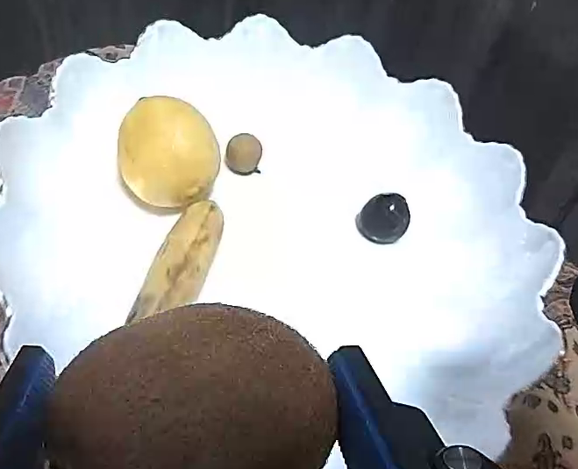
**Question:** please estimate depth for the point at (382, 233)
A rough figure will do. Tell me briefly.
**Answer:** I'd say 31 centimetres.

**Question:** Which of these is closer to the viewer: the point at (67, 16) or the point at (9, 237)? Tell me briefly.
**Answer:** The point at (9, 237) is the nearer one.

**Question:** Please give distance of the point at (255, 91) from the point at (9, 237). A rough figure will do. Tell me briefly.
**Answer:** approx 18 centimetres

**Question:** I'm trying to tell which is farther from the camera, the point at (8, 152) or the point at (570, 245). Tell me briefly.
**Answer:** Looks like the point at (570, 245).

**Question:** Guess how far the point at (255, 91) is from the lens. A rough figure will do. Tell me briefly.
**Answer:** 33 centimetres.

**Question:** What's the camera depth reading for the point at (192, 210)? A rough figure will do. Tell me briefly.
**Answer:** The camera is 27 centimetres from the point at (192, 210).

